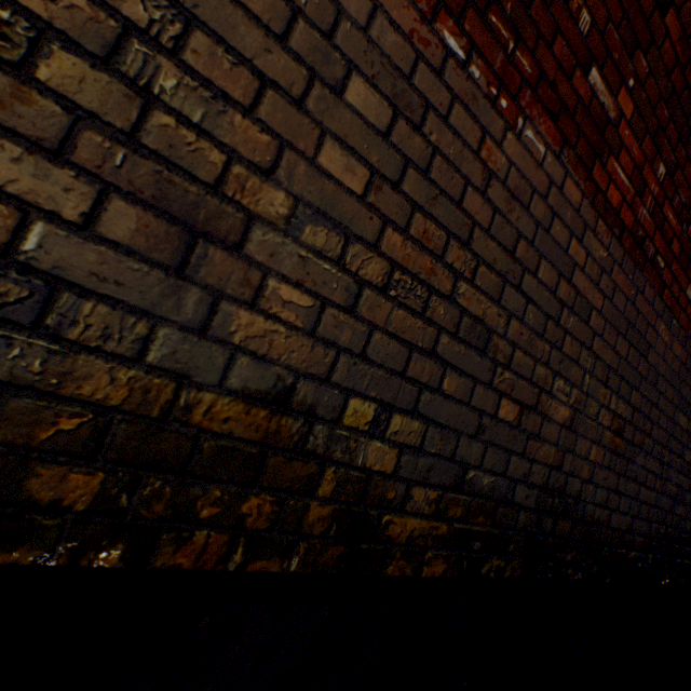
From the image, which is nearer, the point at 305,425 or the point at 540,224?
the point at 305,425

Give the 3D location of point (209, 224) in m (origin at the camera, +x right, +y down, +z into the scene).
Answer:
(-0.27, -0.24, 0.70)

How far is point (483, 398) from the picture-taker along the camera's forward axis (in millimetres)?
1188

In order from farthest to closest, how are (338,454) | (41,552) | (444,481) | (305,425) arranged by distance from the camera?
1. (444,481)
2. (338,454)
3. (305,425)
4. (41,552)

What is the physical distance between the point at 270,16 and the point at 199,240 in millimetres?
508

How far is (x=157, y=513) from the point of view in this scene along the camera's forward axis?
674 mm

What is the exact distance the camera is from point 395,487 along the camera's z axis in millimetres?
999

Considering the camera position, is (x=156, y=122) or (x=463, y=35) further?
(x=463, y=35)

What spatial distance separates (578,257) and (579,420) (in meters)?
0.72

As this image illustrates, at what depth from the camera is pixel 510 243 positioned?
3.99ft

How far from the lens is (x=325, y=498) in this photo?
875 mm

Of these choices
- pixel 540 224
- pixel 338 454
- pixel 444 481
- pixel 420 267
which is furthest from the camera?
pixel 540 224

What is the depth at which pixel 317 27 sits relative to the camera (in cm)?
79

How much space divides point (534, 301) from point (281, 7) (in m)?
1.18

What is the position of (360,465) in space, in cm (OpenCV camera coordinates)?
(4, 32, 93)

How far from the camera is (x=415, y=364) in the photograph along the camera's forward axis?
101cm

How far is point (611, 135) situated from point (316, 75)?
146cm

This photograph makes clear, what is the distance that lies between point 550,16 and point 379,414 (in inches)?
59.6

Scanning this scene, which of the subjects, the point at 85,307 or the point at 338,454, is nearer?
the point at 85,307

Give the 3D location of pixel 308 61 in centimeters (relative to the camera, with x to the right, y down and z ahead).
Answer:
(-8, -65, 78)

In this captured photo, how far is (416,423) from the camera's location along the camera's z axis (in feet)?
3.37

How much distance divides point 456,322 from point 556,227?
674 mm

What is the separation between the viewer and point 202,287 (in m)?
0.69
